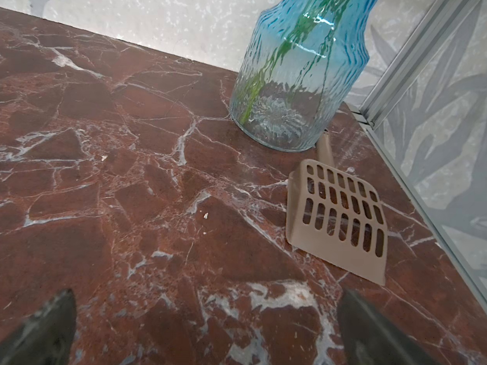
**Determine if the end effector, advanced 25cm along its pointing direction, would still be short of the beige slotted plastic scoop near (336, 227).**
no

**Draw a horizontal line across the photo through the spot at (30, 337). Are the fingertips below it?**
no

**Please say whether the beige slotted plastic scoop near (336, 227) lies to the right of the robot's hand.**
yes

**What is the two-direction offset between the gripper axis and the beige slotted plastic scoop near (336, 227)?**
11.2cm to the right; 6.8cm down

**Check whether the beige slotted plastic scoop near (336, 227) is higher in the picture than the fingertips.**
yes

